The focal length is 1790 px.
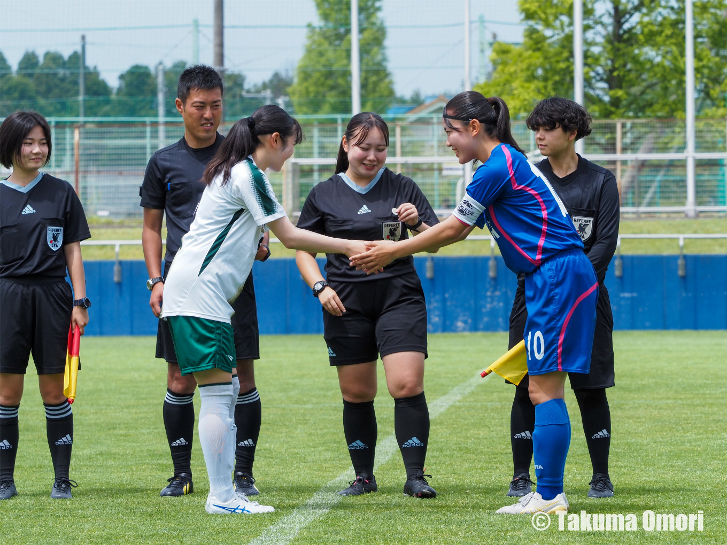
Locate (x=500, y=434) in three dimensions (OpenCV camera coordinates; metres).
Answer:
(0.99, 1.17, 12.96)

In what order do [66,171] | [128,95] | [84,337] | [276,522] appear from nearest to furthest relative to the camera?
1. [276,522]
2. [84,337]
3. [66,171]
4. [128,95]

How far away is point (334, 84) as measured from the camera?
7187cm

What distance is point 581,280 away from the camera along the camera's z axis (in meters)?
7.85

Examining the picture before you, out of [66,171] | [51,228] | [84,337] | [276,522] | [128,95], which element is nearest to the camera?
[276,522]

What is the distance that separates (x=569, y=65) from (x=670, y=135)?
29.6 ft

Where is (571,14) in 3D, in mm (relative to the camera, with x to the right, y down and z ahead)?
(6201, -7717, 53469)

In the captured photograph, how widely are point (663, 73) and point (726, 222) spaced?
1185 centimetres

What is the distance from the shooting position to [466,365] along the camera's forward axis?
73.7 feet

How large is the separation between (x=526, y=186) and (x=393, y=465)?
11.2ft

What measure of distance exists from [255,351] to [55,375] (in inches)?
41.6

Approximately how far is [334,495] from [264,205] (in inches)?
73.6

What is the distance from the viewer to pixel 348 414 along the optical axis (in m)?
9.51

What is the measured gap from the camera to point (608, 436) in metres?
9.10

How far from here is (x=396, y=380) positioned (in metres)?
8.98

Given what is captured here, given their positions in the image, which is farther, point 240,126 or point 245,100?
point 245,100

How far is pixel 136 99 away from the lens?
212 feet

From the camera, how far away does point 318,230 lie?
31.4 feet

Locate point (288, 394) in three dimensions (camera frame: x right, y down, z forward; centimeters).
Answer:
(-75, 122, 1800)

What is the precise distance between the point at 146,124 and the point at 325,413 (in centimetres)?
3070

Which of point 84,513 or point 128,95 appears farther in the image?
point 128,95

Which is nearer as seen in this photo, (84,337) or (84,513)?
(84,513)

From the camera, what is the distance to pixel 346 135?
9352 millimetres
